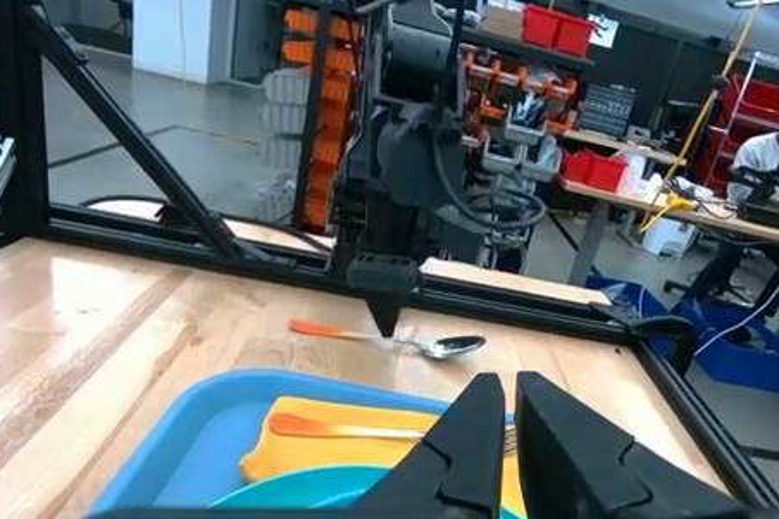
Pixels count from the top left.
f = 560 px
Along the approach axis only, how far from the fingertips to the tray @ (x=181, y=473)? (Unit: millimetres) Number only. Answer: 208
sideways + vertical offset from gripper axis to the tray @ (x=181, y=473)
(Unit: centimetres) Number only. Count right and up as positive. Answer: -19.0, -18.1
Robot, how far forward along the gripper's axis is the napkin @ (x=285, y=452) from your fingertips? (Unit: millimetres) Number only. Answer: 231
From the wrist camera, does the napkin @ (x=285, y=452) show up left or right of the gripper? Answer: left
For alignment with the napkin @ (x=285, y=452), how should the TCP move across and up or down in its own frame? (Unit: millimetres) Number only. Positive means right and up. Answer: -127, -182
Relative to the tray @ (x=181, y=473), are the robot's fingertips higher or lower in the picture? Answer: higher
